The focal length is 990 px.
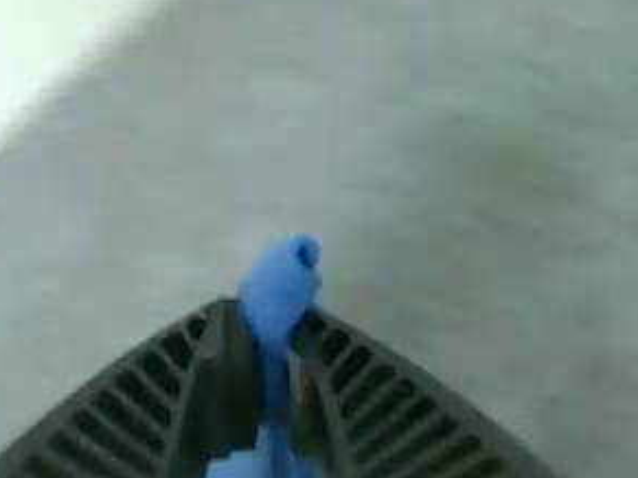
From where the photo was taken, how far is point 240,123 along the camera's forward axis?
1.532 ft

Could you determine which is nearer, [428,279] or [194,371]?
[194,371]

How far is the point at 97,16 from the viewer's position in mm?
521

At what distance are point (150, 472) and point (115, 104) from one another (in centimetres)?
41.5

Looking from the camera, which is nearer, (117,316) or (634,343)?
(634,343)

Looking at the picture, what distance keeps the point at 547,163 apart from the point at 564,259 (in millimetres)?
43

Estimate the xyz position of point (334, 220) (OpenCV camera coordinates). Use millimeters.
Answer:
(7, -8, 428)

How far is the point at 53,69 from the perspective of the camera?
52.3 cm

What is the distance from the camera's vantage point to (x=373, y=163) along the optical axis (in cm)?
43.4

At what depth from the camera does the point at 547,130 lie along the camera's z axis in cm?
41.2

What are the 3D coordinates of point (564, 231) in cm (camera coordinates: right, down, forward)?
(9.7, -0.3, 39.2)

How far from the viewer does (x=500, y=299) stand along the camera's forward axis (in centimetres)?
39.0

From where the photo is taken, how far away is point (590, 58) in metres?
0.42

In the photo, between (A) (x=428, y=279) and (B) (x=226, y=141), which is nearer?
(A) (x=428, y=279)

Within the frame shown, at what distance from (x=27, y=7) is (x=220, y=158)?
0.429ft

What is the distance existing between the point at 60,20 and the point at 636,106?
0.29 meters

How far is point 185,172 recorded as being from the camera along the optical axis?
46.5cm

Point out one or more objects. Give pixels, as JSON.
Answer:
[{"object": "blue shirt", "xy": [275, 277]}]
